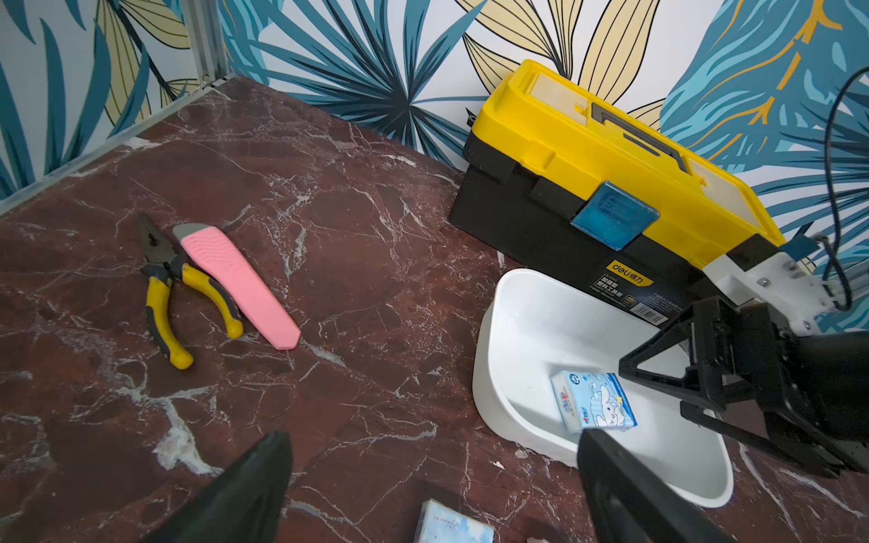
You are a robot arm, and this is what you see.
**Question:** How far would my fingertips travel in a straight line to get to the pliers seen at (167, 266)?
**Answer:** 29.7 cm.

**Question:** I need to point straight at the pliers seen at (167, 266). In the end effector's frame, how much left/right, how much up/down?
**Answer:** 23.5 cm to the left, 3.1 cm down.

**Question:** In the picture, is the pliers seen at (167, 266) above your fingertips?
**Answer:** Yes.

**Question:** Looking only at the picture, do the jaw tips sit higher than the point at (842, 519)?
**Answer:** Yes.

